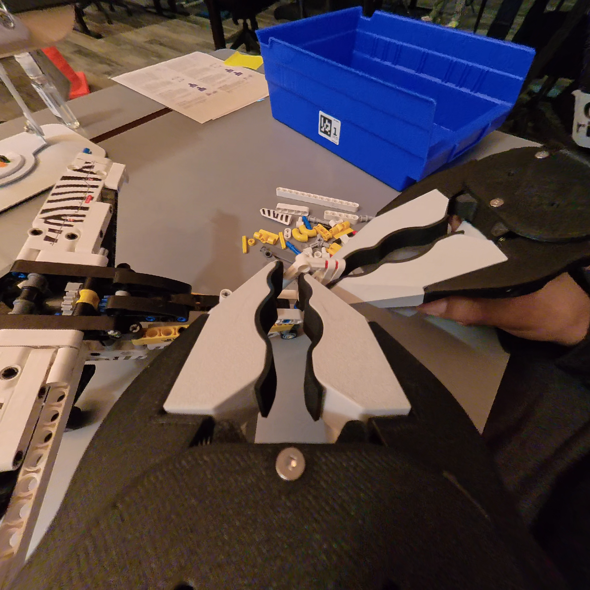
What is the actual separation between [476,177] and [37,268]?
0.805 ft

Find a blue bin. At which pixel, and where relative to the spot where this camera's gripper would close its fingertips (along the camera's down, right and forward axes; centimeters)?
(351, 105), offset (-20.6, 6.6, 13.5)

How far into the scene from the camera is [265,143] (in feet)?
1.22

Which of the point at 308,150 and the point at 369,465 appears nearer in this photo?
the point at 369,465

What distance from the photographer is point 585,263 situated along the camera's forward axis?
11.2cm

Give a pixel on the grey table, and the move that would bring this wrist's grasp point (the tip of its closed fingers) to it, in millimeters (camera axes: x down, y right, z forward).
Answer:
(191,178), offset (-139, -137, 175)

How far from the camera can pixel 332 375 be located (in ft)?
0.24

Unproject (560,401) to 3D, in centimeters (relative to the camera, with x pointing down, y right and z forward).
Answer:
(8.5, 21.1, 19.7)

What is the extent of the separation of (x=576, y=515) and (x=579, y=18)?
151.4cm

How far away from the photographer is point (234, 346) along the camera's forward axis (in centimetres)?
8.2

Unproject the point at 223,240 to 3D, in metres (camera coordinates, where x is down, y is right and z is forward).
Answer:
(-0.059, -0.078, 0.270)

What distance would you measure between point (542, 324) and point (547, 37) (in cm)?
222.9

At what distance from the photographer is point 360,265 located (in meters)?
0.16

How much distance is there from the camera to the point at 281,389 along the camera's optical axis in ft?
0.62

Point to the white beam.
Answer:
(287, 292)

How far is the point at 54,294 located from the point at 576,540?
344 millimetres

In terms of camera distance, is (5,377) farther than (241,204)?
No

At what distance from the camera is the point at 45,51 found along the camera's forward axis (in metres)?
1.82

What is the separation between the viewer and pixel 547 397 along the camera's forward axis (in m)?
0.20
